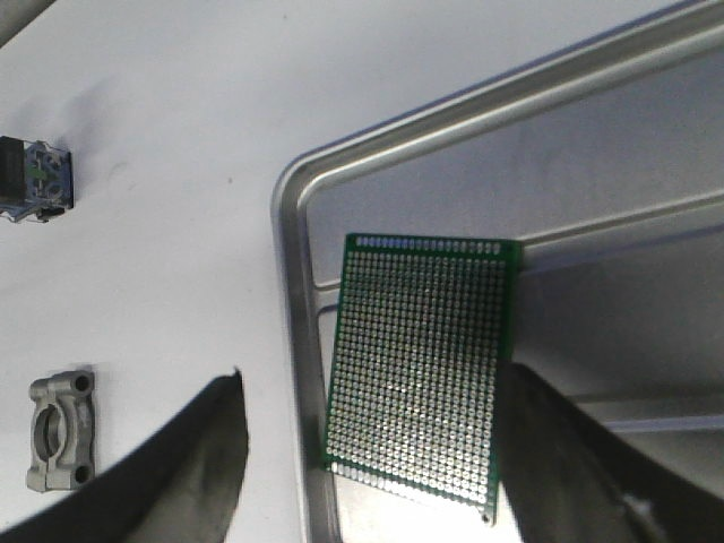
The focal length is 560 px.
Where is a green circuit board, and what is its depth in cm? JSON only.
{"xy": [423, 336], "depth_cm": 17.2}
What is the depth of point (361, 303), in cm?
18.6
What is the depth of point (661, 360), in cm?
13.8
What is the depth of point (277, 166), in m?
0.218
